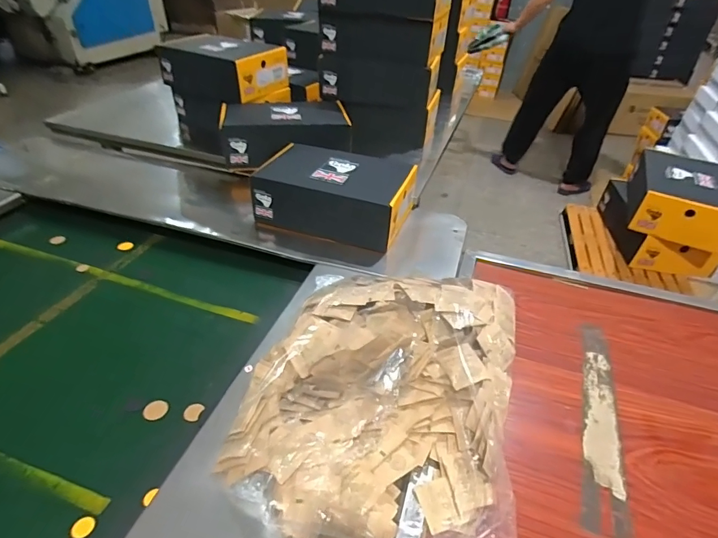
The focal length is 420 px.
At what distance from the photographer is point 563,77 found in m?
2.474

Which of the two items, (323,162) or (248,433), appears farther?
(323,162)

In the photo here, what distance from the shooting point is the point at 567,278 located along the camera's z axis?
2.628 ft

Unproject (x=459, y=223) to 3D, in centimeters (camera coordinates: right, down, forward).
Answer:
(23.3, -10.5, 97.9)

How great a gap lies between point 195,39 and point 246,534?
4.168ft

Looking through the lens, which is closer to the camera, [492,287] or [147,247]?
[492,287]

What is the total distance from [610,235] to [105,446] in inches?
53.18

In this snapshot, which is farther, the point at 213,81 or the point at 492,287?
the point at 213,81

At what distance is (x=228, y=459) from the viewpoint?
1.652 feet

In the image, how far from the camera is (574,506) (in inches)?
19.14

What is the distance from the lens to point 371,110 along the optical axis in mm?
1298

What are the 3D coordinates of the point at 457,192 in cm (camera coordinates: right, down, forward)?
(60.3, -46.7, 261.1)

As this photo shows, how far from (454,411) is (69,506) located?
0.475 m

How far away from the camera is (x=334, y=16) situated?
1.140 metres

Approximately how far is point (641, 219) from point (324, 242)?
2.597 ft

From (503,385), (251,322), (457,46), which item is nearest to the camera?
(503,385)

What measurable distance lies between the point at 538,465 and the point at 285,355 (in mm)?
350

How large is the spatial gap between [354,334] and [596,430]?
34.0 cm

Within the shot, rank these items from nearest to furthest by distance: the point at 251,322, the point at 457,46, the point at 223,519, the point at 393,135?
1. the point at 223,519
2. the point at 251,322
3. the point at 393,135
4. the point at 457,46

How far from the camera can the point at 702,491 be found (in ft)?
1.641

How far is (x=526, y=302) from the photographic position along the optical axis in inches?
29.17

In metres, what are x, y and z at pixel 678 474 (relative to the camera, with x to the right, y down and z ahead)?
(0.384, 0.247, 0.510)

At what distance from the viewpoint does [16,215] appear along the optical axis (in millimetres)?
1046
